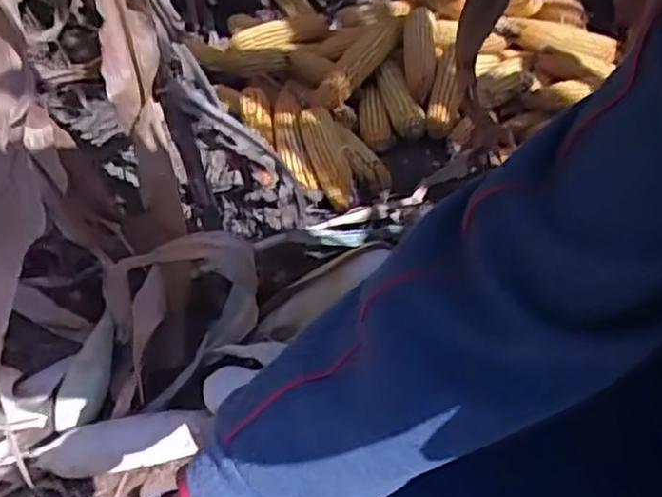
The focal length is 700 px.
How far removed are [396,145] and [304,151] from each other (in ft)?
0.51

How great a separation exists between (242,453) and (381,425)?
0.08 meters

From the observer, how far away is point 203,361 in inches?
32.88

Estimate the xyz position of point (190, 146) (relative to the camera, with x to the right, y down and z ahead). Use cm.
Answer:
(-17.1, -12.5, 85.9)

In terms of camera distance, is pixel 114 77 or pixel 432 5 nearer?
pixel 114 77

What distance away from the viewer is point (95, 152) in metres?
1.24

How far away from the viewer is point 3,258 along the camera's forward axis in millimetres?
539

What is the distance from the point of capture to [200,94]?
2.676ft

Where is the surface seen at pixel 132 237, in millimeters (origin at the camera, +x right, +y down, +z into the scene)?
(-234, -13, 833)

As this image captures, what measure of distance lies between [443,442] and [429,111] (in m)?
0.87

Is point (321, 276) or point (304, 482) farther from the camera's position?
point (321, 276)

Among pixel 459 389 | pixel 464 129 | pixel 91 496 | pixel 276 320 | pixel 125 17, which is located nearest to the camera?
pixel 459 389

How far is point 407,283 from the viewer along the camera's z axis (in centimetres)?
31.9

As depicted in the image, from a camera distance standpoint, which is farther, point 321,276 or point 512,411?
point 321,276

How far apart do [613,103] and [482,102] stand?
0.91 metres

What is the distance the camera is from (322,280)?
3.021 feet

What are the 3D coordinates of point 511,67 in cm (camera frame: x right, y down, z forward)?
(31.1, -31.3, 119.6)

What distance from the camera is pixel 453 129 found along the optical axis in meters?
1.14

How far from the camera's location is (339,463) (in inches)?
13.46

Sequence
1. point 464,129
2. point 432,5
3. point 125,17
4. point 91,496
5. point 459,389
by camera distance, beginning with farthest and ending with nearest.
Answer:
point 432,5, point 464,129, point 91,496, point 125,17, point 459,389

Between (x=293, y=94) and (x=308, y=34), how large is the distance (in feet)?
0.61

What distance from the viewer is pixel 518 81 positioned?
1175 millimetres

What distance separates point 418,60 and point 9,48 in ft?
2.61
